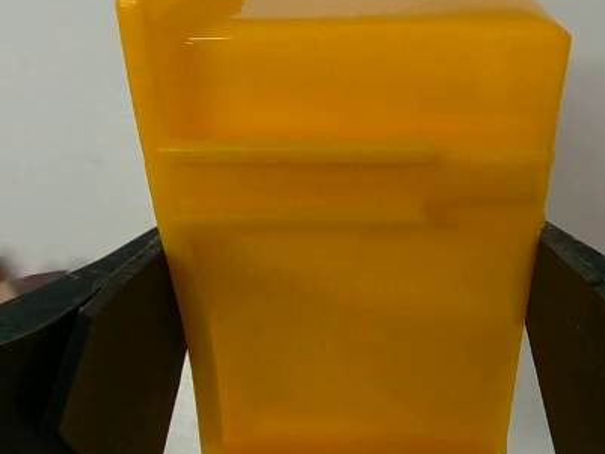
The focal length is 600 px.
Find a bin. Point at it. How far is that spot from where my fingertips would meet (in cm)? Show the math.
Where the fingertips would meet: pixel (356, 228), depth ≈ 14.9 cm
Bin: pixel (353, 163), depth ≈ 11.4 cm
Ahead = object depth - fingertip depth = 11.4 - 14.9 = -3.5 cm
Right of the fingertips ≈ -0.1 cm
Down from the fingertips ≈ -1.7 cm
Total distance = √(ahead² + right² + down²) = √((-3.5)² + (-0.1)² + (-1.7)²) = 3.9 cm
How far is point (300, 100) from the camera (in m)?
0.111
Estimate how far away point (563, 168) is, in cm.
29.4
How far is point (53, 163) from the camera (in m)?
0.372
